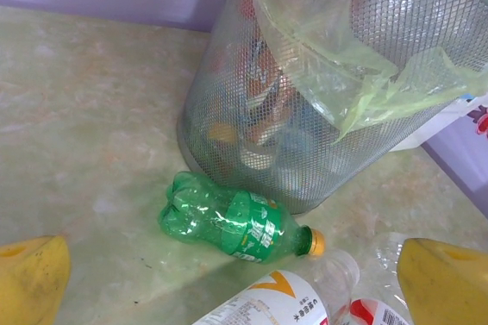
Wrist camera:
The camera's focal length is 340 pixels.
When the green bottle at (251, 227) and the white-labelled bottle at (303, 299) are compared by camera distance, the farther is the green bottle.
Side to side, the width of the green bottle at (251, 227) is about 2.2 inches.
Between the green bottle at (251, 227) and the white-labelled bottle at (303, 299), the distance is 2.7 inches.
